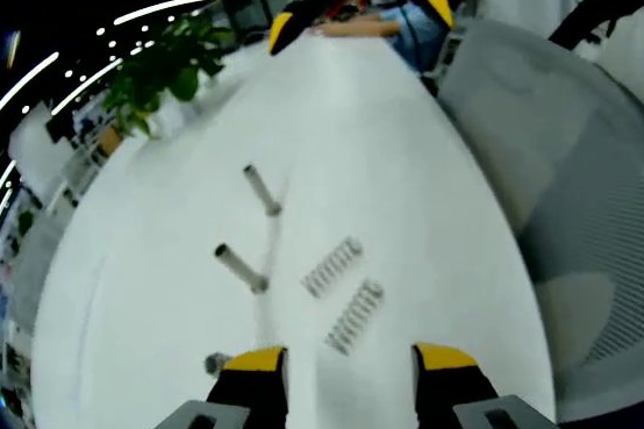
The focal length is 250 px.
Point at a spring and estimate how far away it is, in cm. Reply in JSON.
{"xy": [334, 264], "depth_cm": 19.2}
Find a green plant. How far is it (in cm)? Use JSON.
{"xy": [187, 49], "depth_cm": 35.0}
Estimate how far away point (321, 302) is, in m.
0.175
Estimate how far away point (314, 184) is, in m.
0.251
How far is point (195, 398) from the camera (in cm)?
13.9
